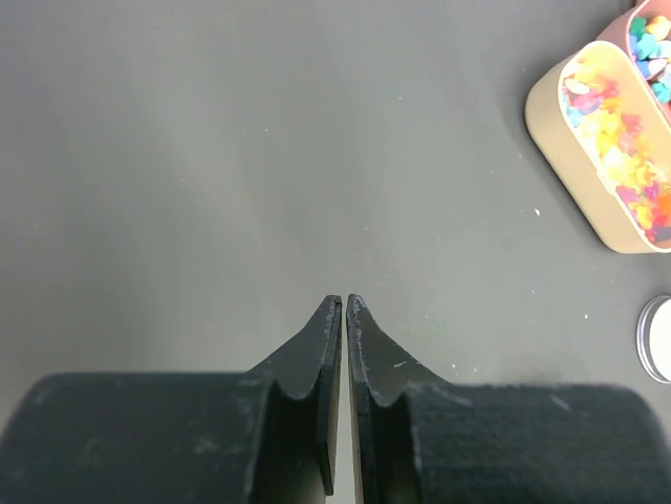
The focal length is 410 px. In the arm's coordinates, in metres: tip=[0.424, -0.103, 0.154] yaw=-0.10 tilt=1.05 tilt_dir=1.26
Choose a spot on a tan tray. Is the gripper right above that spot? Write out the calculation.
Tan tray: at (574, 162)
Where the gripper would land: (278, 308)
Offset right in the image ≈ 0.238 m
Offset up in the image ≈ 0.121 m
Image right, in the arm's axes = (cos(yaw), sin(yaw)) = (cos(-0.10), sin(-0.10)) = (0.995, -0.100)
Image up, in the arm's axes = (-sin(yaw), cos(yaw)) = (0.100, 0.995)
Move = offset right × image right + offset up × image up = 0.238 × (0.995, -0.100) + 0.121 × (0.100, 0.995) = (0.249, 0.097) m
Goal = tip + move = (0.424, -0.103) + (0.249, 0.097) = (0.673, -0.006) m
Distance to move = √(0.249² + 0.097²) = 0.267 m
Lined up (within 0.02 m)? 0.267 ≥ 0.02, so no
